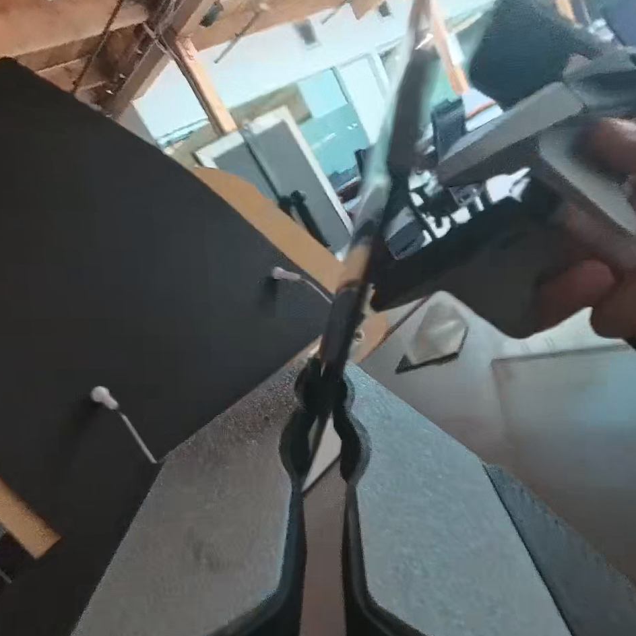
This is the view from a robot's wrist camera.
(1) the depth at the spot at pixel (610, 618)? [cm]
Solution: 6.3 centimetres
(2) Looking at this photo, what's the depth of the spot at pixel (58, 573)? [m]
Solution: 0.071 metres
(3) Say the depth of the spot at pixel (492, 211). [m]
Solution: 0.247 metres
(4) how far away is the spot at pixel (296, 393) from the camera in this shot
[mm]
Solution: 115 millimetres
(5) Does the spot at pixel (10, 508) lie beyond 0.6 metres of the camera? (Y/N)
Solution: N
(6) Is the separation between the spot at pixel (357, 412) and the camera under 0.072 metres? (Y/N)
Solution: N
